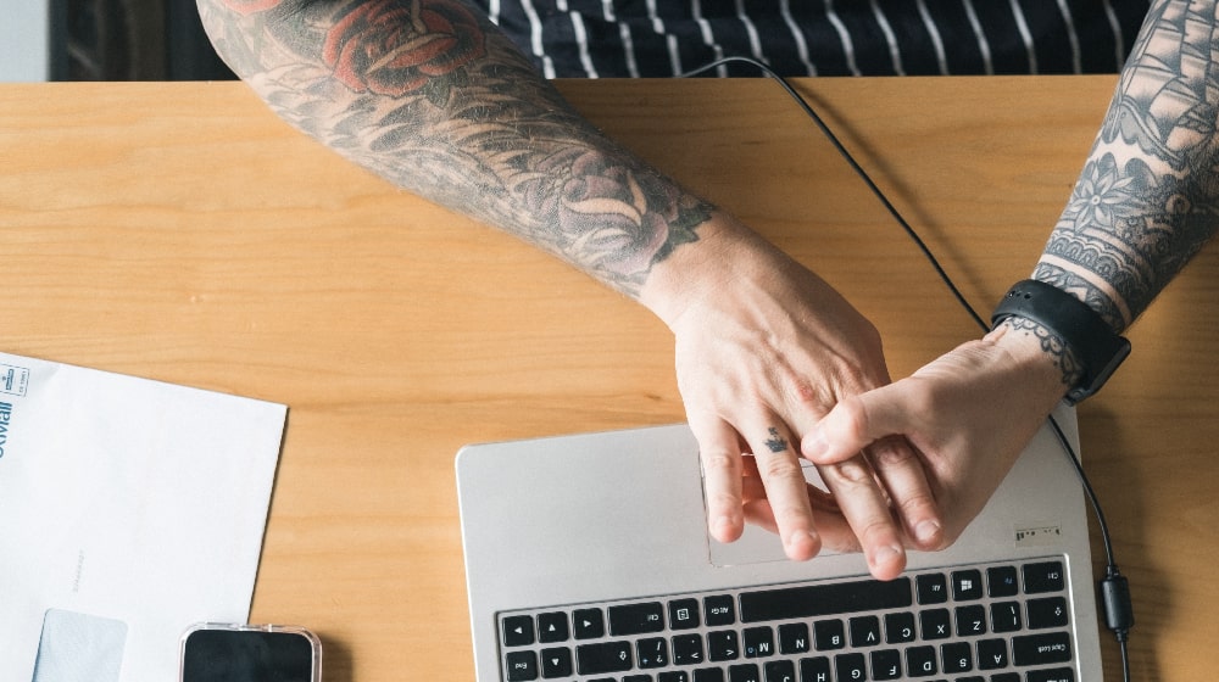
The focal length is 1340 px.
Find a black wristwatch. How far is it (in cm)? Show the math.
Pixel: (1069, 330)
Edges: (1014, 285), (1114, 370)
Size in pixels = √((1114 - 1014)² + (370 - 285)²) = 131 px
Real size ≈ 7.9 cm
Depth = focal length · real size / size in pixels = 1340 · 7.9 / 131 = 80.8 cm
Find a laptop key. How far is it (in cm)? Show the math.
Pixel: (825, 599)
Edges: (741, 608), (912, 592)
Size in pixels = √((912 - 741)² + (608 - 592)²) = 172 px
Real size ≈ 10.1 cm
Depth = focal length · real size / size in pixels = 1340 · 10.1 / 172 = 78.7 cm
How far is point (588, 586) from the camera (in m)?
0.782
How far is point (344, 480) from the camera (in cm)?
81.1
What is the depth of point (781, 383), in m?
0.800
